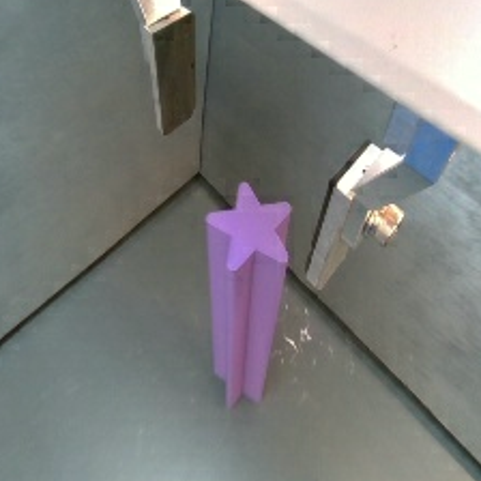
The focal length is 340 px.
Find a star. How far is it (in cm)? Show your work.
Position in the image: (252, 226)
Opposite edges: (216, 229), (289, 219)
Size in pixels = √((289 − 216)² + (229 − 219)²) = 74 px
Real size ≈ 3.7 cm
Distance from the camera = focal length × real size / size in pixels = 340 × 3.7 / 74 = 17.0 cm
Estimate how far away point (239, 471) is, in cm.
25.3
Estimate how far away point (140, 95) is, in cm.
35.0
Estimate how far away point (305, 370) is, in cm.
28.8
